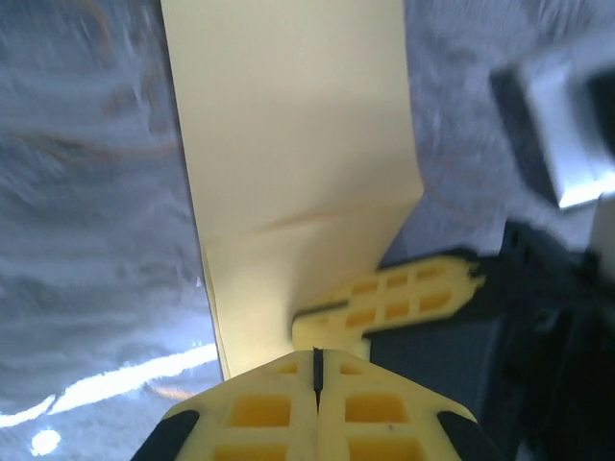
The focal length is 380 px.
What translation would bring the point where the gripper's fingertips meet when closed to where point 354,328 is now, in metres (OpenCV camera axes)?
(0.011, -0.005, 0.021)

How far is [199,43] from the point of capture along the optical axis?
0.111 metres

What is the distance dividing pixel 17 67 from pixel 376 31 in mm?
117

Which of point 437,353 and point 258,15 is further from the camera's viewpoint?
point 258,15

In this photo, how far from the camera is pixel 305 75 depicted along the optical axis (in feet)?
0.431

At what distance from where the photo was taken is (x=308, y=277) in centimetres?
14.3

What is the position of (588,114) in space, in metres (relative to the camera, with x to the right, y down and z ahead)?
(0.060, -0.025, 0.081)

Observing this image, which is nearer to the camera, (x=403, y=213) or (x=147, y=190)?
(x=147, y=190)

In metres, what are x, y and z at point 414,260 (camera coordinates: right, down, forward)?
(0.039, 0.011, 0.144)

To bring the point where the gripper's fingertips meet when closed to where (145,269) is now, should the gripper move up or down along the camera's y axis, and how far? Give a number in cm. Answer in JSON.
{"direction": "up", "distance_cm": 2.4}

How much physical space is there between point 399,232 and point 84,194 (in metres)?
0.120

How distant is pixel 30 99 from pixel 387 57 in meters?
0.121

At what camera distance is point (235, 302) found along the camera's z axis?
129mm

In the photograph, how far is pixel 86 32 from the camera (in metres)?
0.096

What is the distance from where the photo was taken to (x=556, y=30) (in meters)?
0.215

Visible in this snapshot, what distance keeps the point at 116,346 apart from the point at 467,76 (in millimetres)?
183

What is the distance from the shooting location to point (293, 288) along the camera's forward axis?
0.140 metres

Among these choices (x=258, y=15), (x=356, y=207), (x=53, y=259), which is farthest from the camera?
(x=356, y=207)

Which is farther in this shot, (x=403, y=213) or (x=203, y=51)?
(x=403, y=213)

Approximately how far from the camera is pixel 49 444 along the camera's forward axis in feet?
0.340

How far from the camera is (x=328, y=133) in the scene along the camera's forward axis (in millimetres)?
140

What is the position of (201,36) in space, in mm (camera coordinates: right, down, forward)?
(-33, -58, 111)

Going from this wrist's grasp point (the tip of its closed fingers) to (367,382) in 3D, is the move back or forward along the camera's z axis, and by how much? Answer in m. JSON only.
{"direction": "back", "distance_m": 0.021}

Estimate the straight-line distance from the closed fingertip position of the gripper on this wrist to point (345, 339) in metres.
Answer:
0.019

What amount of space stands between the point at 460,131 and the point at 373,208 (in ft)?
0.213

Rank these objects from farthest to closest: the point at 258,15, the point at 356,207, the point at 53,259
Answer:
the point at 356,207 → the point at 258,15 → the point at 53,259
